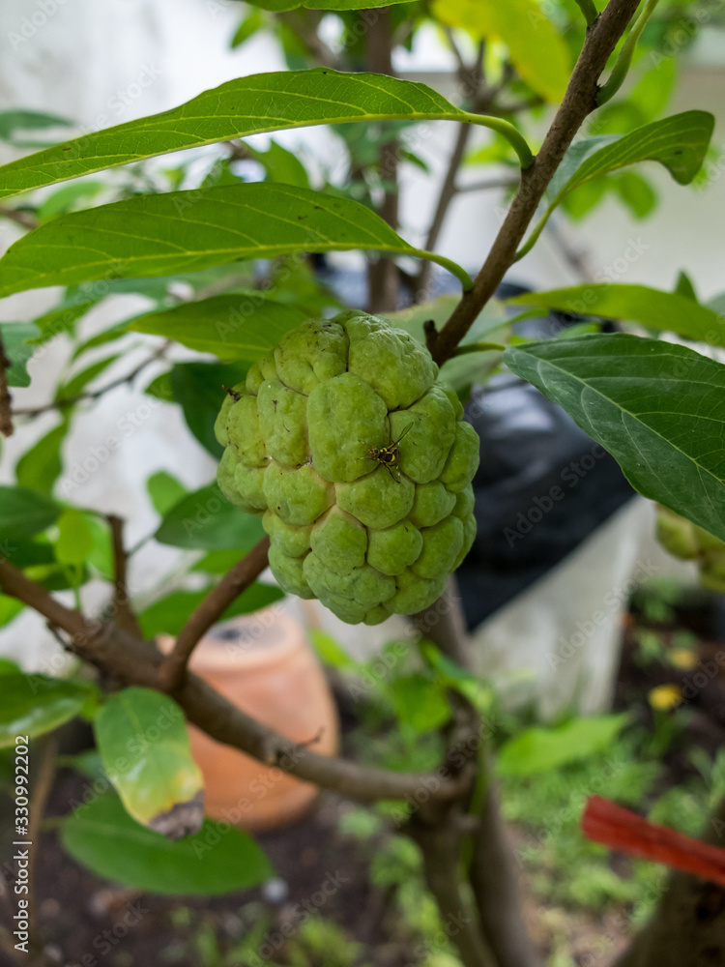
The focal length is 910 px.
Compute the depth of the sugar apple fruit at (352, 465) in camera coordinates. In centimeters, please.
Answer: 26.1 centimeters
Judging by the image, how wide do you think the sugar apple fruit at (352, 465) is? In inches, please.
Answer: 2.9 inches
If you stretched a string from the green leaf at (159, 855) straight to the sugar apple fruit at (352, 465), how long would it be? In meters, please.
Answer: 0.265 meters
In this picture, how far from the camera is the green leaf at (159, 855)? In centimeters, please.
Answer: 43.1 centimeters
